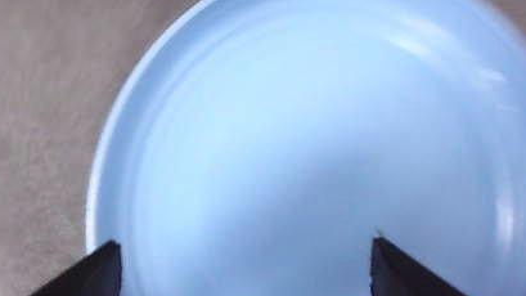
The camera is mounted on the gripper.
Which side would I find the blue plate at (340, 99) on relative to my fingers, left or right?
right
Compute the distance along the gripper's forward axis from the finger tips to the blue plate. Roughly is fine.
~12cm
